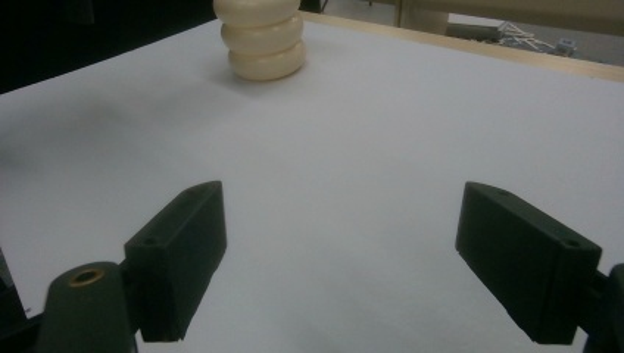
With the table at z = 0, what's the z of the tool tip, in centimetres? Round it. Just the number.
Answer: 10
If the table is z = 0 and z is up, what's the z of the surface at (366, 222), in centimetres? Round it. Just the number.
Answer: 0
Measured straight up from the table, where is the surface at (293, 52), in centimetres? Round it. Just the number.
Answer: 3
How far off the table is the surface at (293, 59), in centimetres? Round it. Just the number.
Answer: 2
